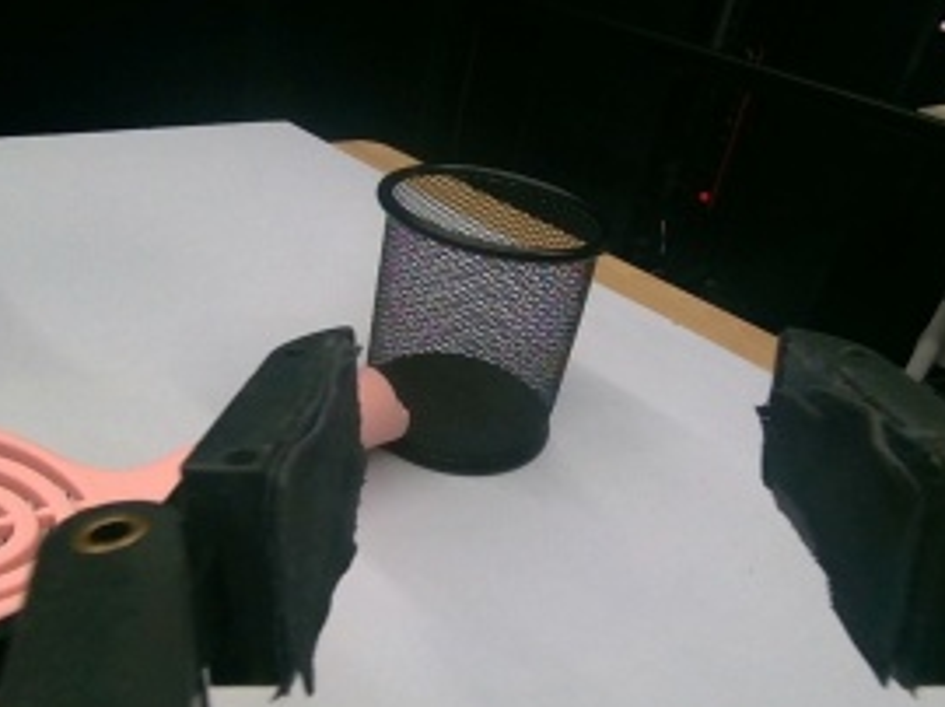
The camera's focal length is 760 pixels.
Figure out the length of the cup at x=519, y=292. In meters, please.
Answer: 0.126 meters.
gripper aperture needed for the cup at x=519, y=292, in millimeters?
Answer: 78 millimeters.
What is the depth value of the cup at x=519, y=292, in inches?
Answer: 10.4 inches.
